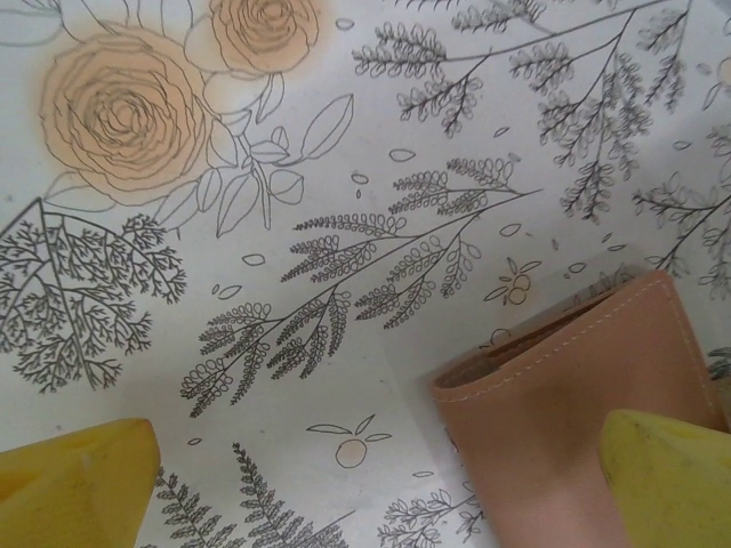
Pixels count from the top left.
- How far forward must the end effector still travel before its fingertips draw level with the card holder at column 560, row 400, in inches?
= 0.7
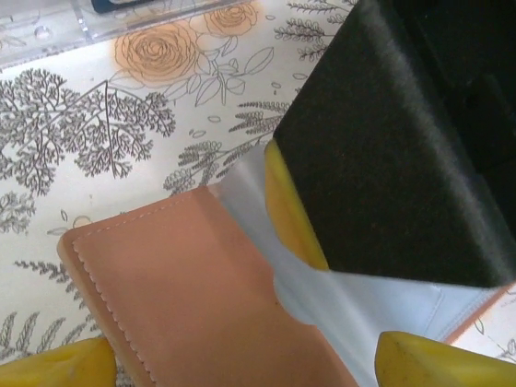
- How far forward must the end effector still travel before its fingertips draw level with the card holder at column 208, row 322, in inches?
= 0.6
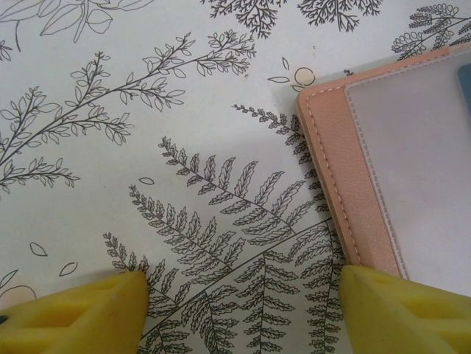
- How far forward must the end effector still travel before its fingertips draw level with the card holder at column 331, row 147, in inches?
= 0.8
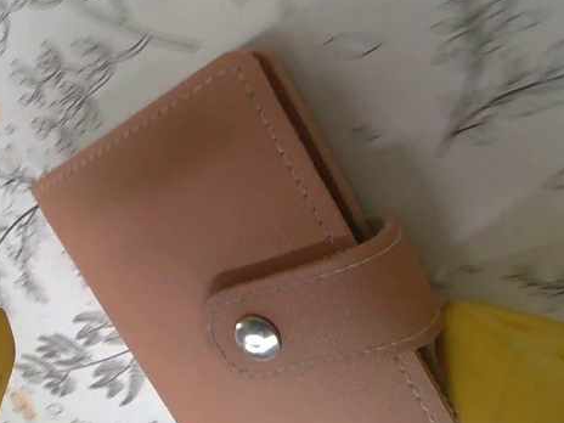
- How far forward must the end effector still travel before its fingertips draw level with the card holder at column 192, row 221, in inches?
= 0.5
